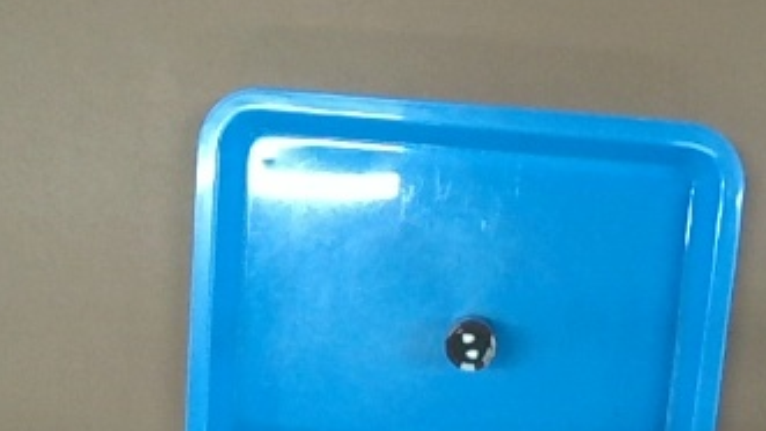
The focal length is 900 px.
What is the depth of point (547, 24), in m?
0.558
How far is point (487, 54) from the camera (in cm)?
56.2
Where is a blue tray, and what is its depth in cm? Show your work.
Pixel: (362, 225)
Opposite edges: (194, 290), (726, 341)
Span in the image = √((726 − 194)² + (341 − 290)²) = 534 px
Actual span ≈ 33.4 cm
Distance from the camera = focal length × actual span / span in the image = 900 × 33.4 / 534 = 56.3 cm
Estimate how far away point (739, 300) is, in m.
0.577
